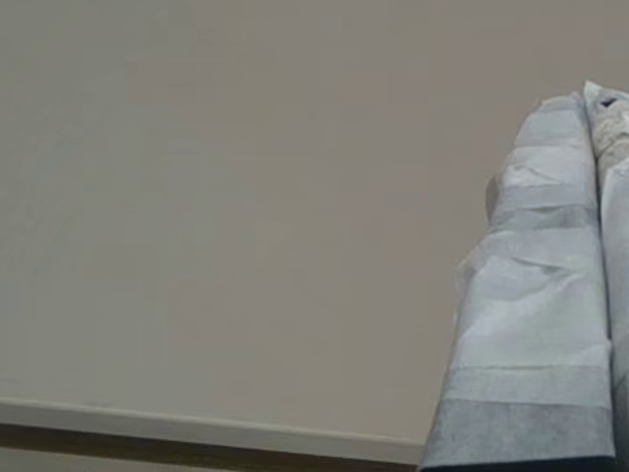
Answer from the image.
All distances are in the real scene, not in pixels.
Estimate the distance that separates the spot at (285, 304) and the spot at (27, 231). ~3.2 inches.
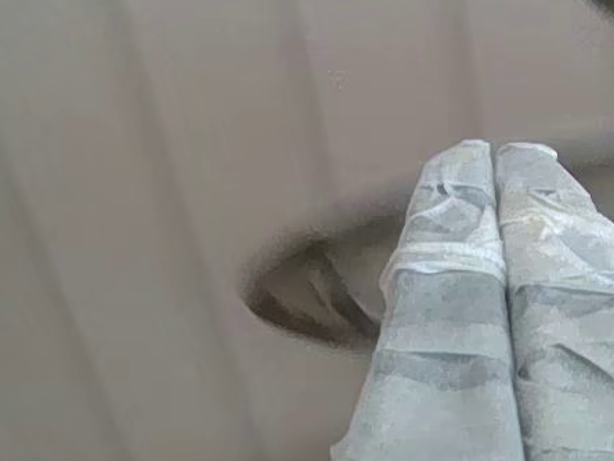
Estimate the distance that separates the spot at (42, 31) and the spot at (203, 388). ~8.7 inches.
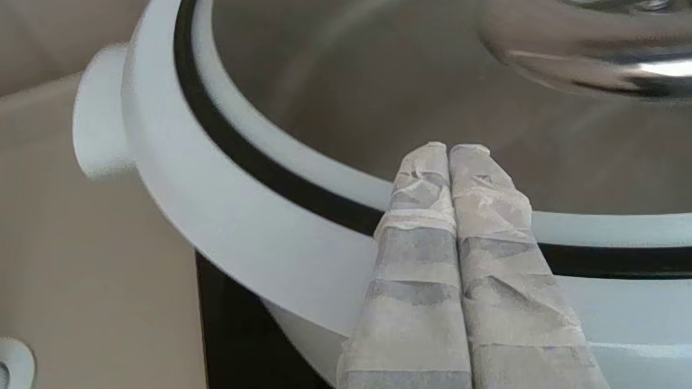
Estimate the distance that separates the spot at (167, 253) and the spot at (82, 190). ~3.5 inches.
